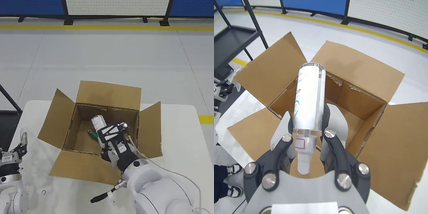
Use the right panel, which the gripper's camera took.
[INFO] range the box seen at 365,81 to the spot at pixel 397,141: 19.4 cm
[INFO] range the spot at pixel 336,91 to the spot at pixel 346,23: 226.8 cm
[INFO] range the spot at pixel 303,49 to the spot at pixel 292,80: 155.7 cm
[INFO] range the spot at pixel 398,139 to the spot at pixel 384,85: 17.6 cm
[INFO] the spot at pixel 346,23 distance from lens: 199.5 cm
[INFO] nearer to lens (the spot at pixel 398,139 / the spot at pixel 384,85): The spot at pixel 398,139
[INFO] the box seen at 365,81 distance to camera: 34.4 cm
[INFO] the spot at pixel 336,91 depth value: 42.1 cm
